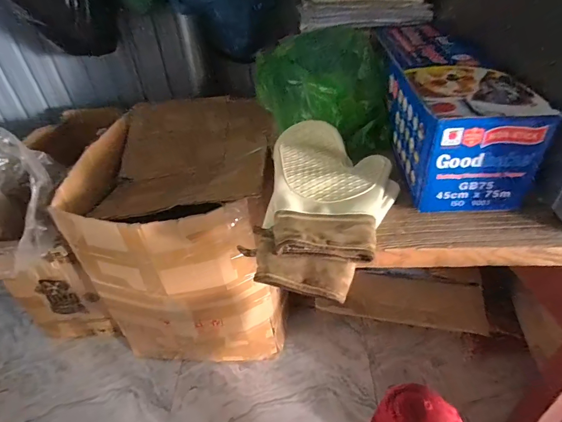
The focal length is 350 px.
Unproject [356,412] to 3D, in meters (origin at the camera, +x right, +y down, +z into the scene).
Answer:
(0.184, 0.491, 0.863)

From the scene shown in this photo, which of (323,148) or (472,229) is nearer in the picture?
(472,229)

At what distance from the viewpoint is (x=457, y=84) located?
516mm

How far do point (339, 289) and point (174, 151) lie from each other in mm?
702

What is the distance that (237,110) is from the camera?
1021mm

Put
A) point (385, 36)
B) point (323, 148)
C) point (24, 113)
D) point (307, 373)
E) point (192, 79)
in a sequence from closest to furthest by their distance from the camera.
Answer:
point (323, 148) → point (385, 36) → point (307, 373) → point (192, 79) → point (24, 113)

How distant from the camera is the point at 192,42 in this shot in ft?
3.335

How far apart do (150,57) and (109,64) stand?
0.456 ft

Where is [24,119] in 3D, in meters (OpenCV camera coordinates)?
(-0.938, -0.334, 1.294)

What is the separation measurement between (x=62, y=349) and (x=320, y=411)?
77.3cm

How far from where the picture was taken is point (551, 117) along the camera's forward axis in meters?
0.418

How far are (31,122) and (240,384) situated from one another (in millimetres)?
1209

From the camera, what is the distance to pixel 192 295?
0.732 meters

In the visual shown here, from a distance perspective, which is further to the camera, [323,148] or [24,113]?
[24,113]

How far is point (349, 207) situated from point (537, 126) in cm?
24.5

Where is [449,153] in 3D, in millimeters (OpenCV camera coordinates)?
(214, -73, 449)

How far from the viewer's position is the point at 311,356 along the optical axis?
97.3 cm

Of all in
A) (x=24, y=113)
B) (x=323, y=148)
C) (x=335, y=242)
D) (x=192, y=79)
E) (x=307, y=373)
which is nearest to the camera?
(x=335, y=242)

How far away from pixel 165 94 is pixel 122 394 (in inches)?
37.09

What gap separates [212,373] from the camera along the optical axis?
939 mm

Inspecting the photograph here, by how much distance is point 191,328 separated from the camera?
84.5 centimetres

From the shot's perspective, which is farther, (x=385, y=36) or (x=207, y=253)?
(x=385, y=36)

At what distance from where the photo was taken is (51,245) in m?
0.796
